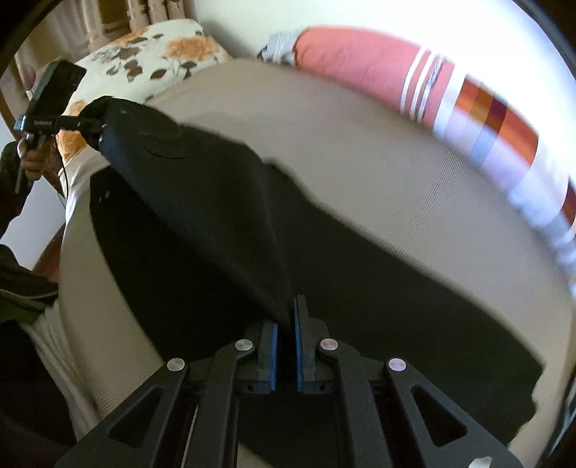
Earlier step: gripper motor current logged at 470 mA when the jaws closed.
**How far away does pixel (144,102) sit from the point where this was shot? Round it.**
Approx. 41 cm.

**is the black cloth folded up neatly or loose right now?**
It's loose and unfolded, with part of it lifted up off the surface.

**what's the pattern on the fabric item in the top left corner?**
It has an orange and dark floral-style print on a pale background.

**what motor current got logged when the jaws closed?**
470 mA

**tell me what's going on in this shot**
A black cloth on a beige padded surface is being handled by the gripper in front and a second hand-held one at the left, with patterned fabric items along the back.

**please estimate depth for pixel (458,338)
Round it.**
Approx. 15 cm.

